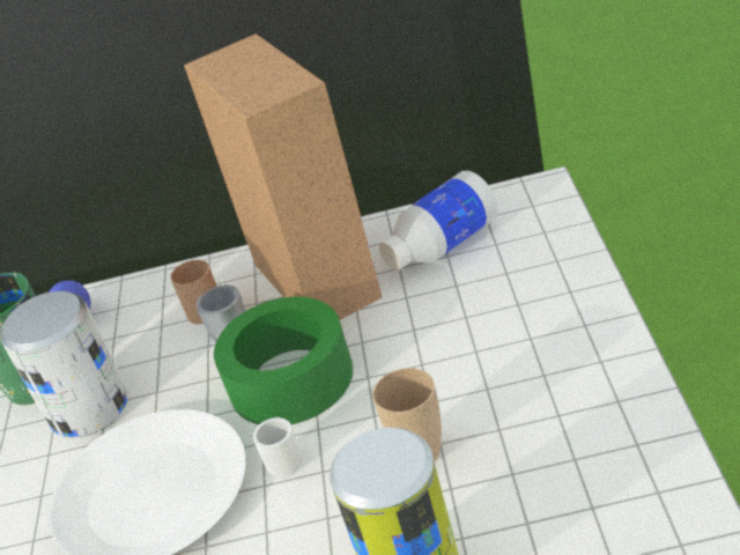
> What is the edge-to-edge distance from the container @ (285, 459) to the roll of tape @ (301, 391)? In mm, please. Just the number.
28
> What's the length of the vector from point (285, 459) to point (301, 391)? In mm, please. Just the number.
63
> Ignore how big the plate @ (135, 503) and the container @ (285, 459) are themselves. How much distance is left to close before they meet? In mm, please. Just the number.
14
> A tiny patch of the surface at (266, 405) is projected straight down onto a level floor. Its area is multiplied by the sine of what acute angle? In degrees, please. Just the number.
0
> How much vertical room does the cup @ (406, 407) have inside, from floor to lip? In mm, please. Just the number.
66
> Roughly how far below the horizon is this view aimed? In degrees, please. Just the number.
37
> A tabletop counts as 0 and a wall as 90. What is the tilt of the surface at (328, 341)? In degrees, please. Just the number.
1
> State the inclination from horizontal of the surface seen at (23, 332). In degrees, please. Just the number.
0
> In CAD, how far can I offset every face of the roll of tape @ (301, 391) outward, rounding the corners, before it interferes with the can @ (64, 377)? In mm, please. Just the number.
93
